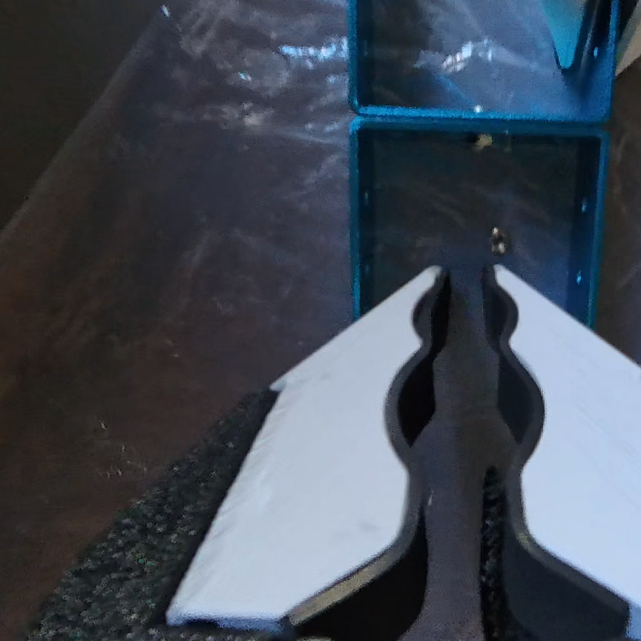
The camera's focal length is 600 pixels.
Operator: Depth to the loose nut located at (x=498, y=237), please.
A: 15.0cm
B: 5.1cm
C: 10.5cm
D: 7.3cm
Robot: A
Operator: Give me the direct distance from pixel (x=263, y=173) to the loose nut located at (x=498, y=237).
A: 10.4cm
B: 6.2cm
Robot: B
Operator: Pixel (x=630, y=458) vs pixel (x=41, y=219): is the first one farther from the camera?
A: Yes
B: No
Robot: B
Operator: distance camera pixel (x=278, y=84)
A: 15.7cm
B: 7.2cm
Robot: A
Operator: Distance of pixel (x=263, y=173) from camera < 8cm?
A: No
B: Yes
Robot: A
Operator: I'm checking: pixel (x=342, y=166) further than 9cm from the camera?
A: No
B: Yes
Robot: B
